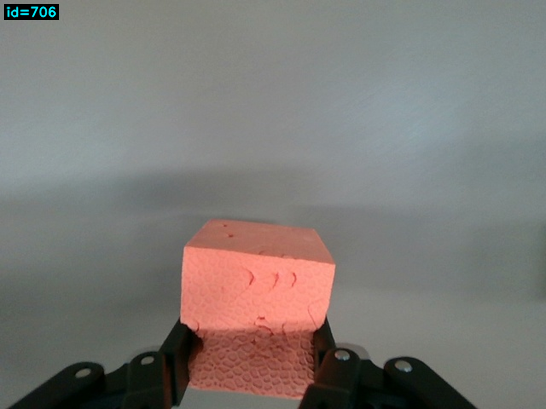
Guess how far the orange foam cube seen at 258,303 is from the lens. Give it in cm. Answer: approximately 12.6 cm
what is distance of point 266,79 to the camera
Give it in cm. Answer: approximately 23.7 cm
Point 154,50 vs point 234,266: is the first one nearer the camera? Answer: no
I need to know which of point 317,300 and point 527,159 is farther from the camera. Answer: point 527,159
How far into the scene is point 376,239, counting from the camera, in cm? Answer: approximately 25.1 cm
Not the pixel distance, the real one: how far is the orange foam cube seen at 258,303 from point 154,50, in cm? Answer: approximately 20.4 cm
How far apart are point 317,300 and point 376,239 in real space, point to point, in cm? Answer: approximately 13.9 cm
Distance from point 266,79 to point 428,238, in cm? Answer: approximately 16.9 cm
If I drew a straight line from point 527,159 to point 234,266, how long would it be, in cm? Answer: approximately 23.4 cm
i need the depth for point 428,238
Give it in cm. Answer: approximately 24.9 cm
